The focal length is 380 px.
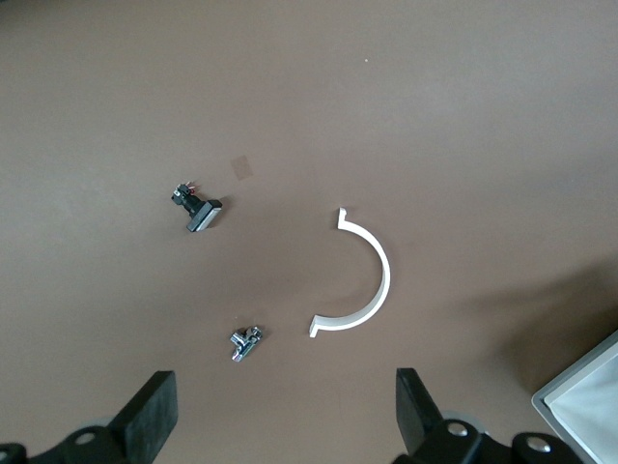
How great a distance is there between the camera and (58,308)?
58.3 cm

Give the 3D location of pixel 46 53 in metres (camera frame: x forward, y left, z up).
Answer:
(0.498, 0.355, 0.245)

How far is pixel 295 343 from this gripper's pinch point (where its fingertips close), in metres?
0.427

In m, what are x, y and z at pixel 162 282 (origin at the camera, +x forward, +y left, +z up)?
(0.565, 0.226, -0.070)

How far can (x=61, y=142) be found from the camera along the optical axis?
524 millimetres

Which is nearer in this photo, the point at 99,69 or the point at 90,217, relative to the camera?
the point at 99,69

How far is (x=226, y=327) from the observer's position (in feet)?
1.895

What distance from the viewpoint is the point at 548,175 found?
505mm

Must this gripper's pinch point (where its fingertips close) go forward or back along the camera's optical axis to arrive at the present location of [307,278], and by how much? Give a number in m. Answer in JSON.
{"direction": "forward", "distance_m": 0.389}

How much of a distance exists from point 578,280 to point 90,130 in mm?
727

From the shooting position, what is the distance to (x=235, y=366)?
1.944 feet

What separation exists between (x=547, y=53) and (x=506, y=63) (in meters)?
0.050

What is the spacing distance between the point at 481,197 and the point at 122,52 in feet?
1.717

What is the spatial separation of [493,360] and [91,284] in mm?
630

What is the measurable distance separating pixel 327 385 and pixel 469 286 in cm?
26.7

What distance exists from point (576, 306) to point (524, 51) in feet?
1.201

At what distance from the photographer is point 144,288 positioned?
0.568 meters

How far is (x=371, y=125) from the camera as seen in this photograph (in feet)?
1.643

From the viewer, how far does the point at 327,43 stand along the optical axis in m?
0.480

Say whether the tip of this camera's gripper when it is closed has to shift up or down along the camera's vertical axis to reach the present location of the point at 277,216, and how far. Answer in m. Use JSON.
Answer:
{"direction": "up", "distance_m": 0.091}

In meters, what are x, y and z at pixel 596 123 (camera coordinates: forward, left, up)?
(0.487, -0.373, 0.148)

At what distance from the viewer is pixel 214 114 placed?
0.506 metres

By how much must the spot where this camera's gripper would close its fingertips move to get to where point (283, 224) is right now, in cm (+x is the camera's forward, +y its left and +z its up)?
(37.2, 3.1, 7.9)

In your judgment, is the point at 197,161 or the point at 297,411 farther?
the point at 297,411

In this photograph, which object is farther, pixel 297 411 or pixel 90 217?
pixel 297 411
